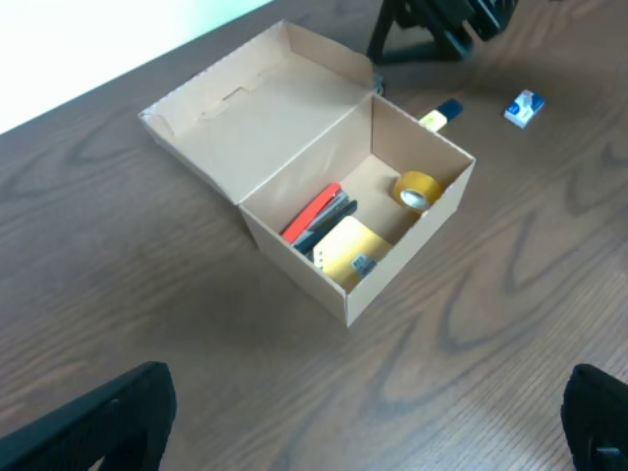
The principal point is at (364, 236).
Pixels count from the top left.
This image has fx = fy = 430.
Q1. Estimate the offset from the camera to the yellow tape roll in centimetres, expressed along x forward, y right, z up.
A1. (46.2, 5.5, 4.8)

